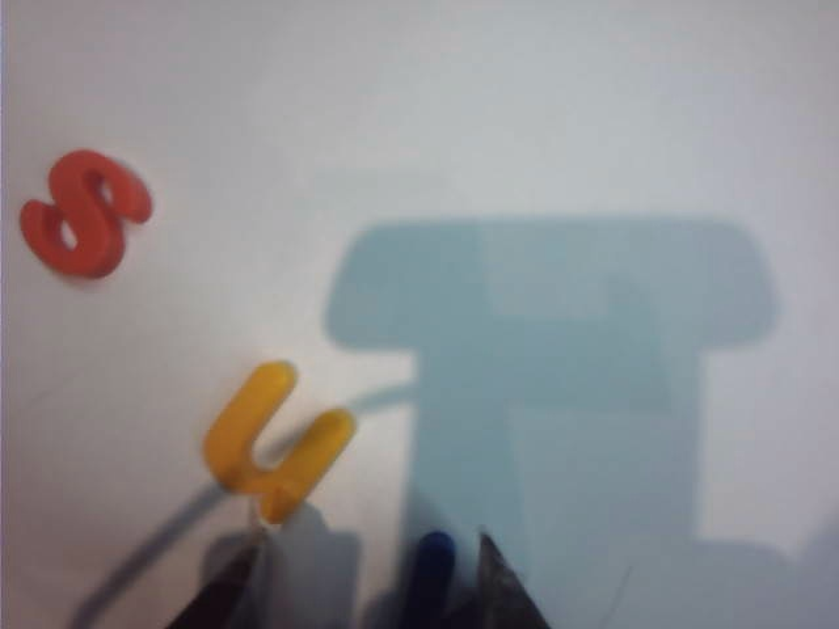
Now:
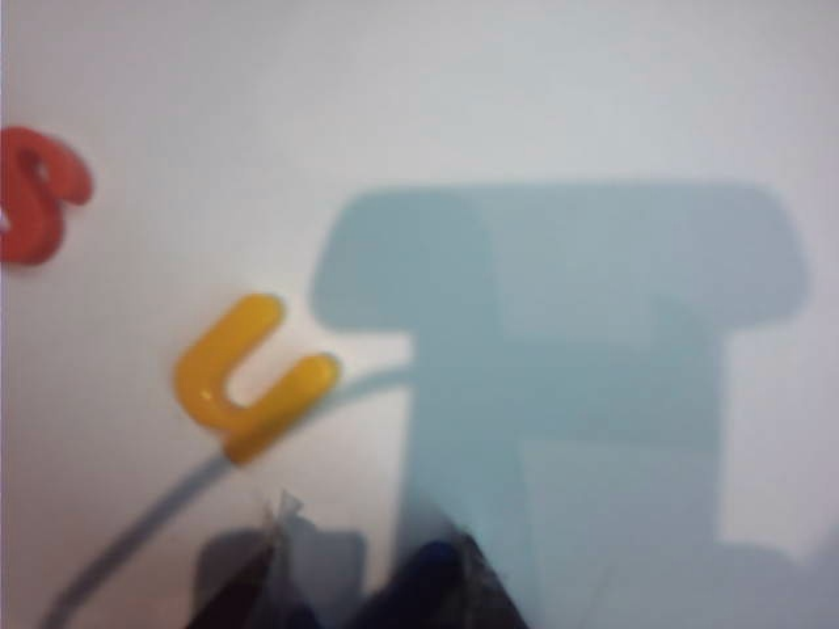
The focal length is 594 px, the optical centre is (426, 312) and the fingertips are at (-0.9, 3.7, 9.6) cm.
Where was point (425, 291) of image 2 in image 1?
[430, 313]
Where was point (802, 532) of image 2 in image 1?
[795, 532]
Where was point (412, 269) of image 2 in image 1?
[419, 293]
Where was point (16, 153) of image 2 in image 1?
[82, 175]
